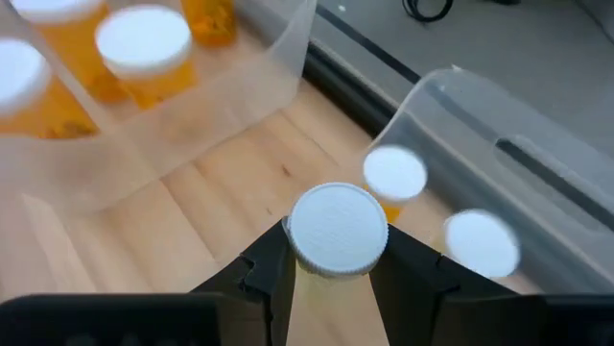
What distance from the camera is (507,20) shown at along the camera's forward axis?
1.751 m

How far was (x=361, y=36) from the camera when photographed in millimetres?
1600

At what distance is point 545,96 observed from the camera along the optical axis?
4.765 feet

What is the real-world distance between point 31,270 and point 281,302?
168 mm

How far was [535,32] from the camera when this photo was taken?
5.627 ft

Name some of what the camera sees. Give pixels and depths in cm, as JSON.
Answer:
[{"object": "seventh bottle", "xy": [336, 231], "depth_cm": 8.3}]

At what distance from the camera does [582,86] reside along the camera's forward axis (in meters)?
1.503

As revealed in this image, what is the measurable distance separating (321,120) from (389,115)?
4.8 cm

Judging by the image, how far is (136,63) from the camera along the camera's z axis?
5.83 inches

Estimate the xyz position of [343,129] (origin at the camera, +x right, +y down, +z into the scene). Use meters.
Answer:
(0.027, -0.033, 0.222)

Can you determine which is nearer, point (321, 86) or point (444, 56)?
point (321, 86)

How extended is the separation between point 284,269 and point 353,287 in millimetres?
107

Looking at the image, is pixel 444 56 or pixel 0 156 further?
pixel 444 56

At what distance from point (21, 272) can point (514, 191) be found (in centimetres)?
26.4

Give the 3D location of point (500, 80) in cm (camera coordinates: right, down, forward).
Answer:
(93.8, -46.0, 148.7)

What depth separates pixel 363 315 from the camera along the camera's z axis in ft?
0.529

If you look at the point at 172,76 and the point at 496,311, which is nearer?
the point at 496,311

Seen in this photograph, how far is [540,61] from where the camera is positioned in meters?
1.580
